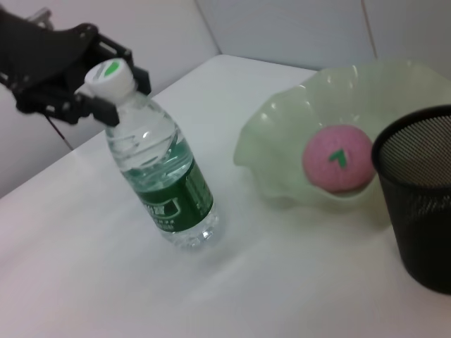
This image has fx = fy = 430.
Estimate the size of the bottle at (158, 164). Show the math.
Actual size: about 19.0 cm
Endpoints: (101, 63), (202, 242)
Size in pixels = sqrt((202 - 101)^2 + (242 - 63)^2) = 206 px
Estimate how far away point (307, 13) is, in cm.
58.5
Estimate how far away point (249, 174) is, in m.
0.508
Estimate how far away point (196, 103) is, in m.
0.739
